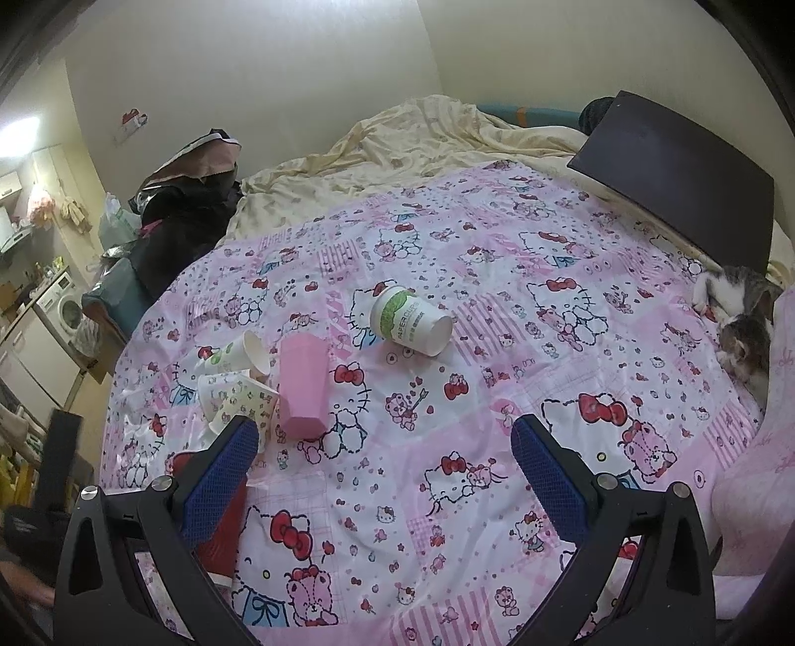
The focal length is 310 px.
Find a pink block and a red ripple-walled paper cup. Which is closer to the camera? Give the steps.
Pink block: pixel (302, 353), depth ~ 35.4 cm
Red ripple-walled paper cup: pixel (216, 555), depth ~ 19.8 cm
Comparison: 19.8 < 35.4
Closer: red ripple-walled paper cup
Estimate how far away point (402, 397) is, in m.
0.341
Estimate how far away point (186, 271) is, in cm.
63.8
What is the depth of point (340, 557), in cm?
21.2
